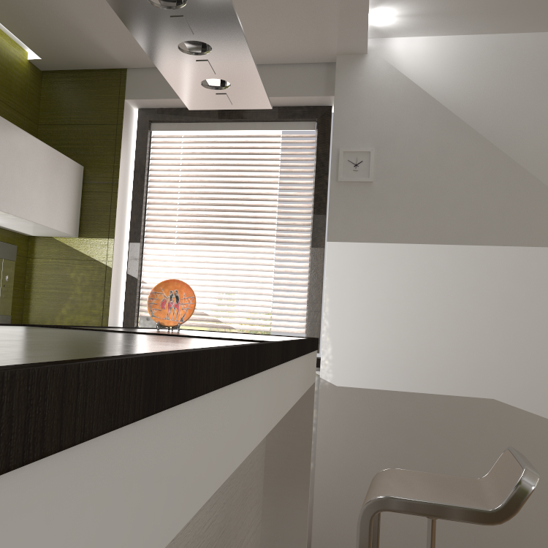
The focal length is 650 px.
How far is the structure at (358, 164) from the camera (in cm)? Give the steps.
Edges: (338, 164), (374, 164)
True size ≈ 18.7 cm
Size in the image = 374 − 338 = 36 px
Distance = focal length × true size ÷ size in the image = 650 × 18.7 ÷ 36 = 337.6 cm
